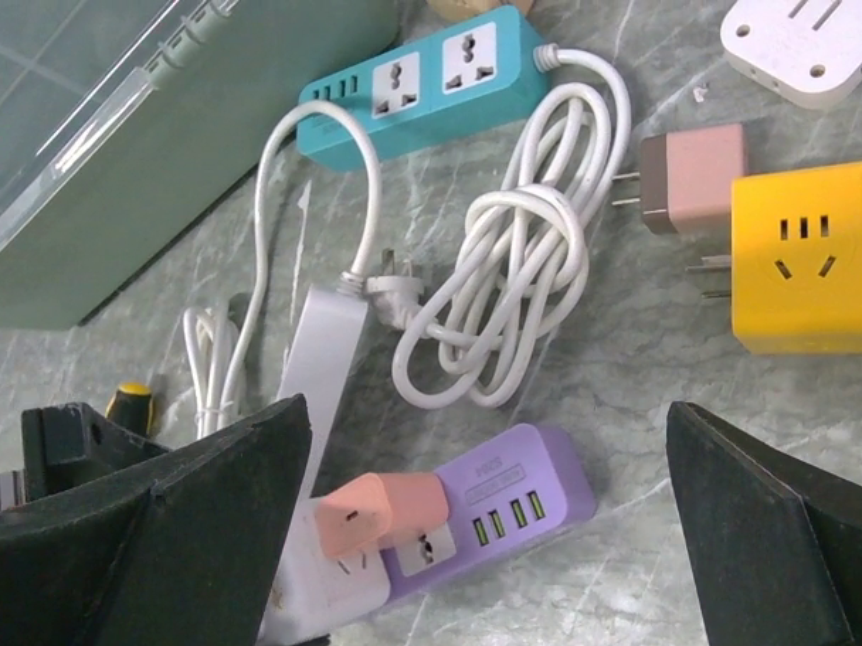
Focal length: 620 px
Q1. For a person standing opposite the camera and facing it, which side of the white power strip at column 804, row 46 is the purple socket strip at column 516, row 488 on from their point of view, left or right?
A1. right

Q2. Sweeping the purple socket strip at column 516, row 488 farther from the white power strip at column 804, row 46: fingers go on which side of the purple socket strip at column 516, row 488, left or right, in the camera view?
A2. right

